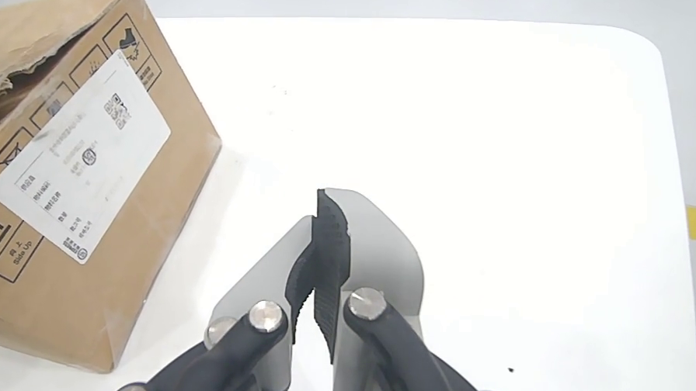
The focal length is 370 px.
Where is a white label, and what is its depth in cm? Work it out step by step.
Location: (74, 177)
Endpoints: (51, 118), (131, 191)
Span in pixels = sqrt((131 - 51)^2 + (191 - 118)^2) = 108 px
Physical span: about 7.1 cm
Distance from the camera = focal length * physical span / span in pixels = 370 * 7.1 / 108 = 24.3 cm
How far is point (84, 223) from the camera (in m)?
0.241
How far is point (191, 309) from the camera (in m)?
0.284
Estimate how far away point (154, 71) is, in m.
0.290
